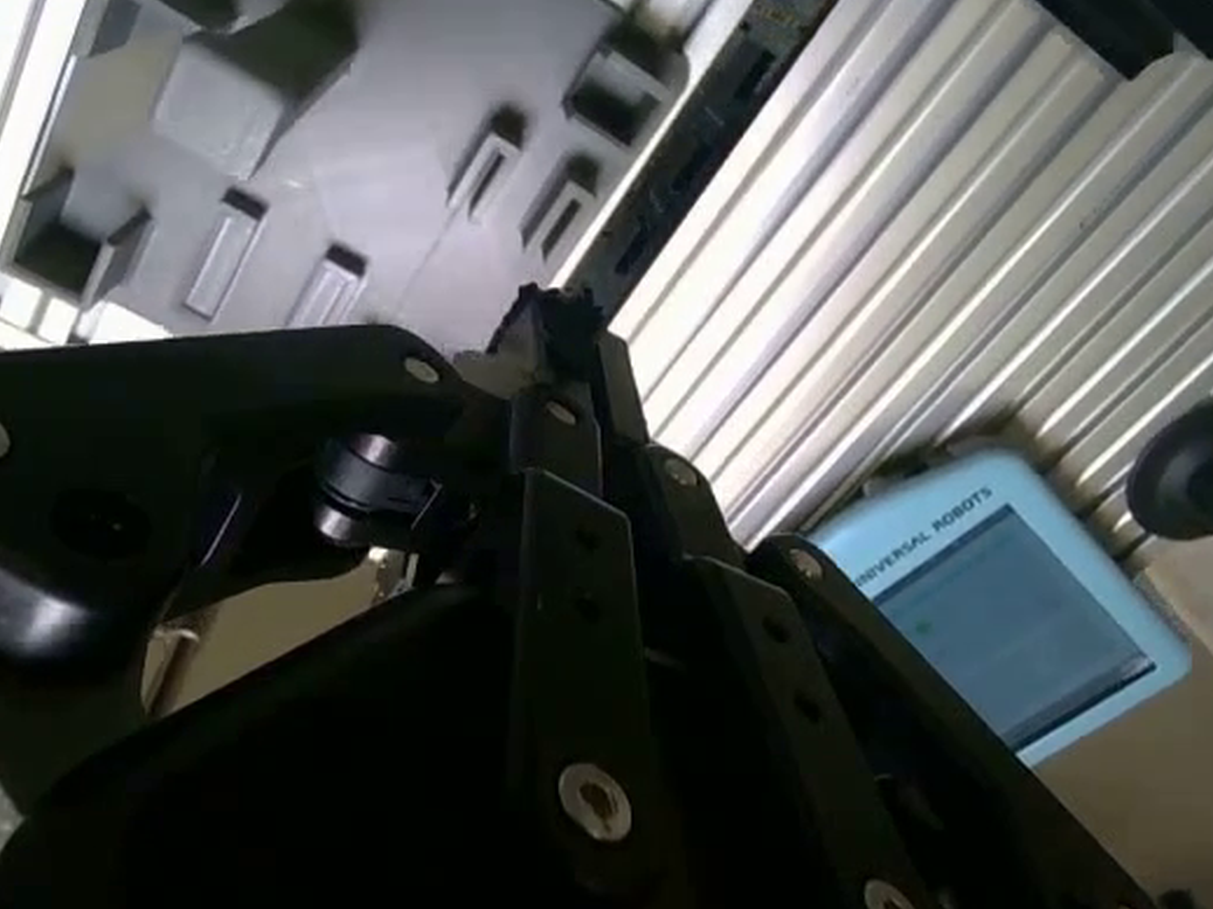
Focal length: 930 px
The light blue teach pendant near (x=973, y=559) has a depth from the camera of 45.0 cm.
